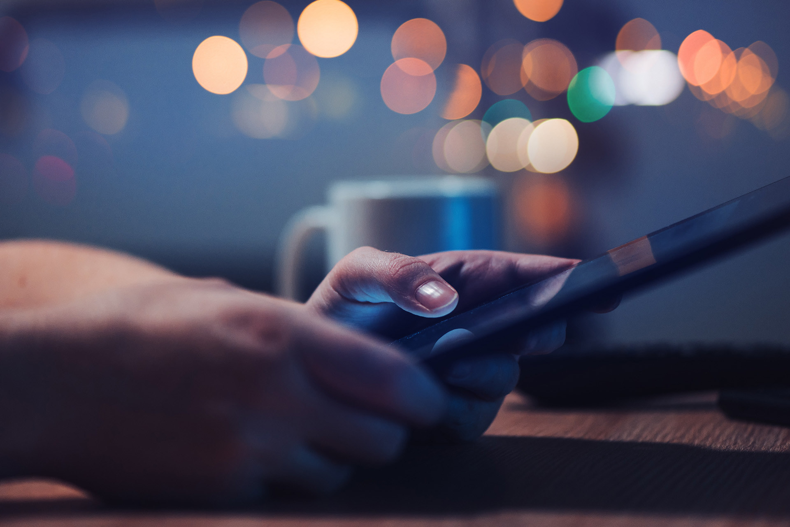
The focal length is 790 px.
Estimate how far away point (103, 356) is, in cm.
19.9
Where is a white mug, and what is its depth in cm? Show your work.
Location: (393, 219)
Endpoints: (279, 242), (498, 200)
Span in pixels = sqrt((498 - 279)**2 + (242 - 200)**2) = 223 px
True span ~ 11.1 cm
Distance = focal length * true span / span in pixels = 790 * 11.1 / 223 = 39.3 cm
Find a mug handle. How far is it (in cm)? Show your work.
Location: (297, 247)
Endpoints: (277, 294), (314, 205)
Span in pixels = sqrt((314 - 277)**2 + (294 - 205)**2) = 96 px
True span ~ 5.5 cm
Distance = focal length * true span / span in pixels = 790 * 5.5 / 96 = 45.3 cm
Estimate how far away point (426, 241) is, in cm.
38.4
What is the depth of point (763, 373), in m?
0.311
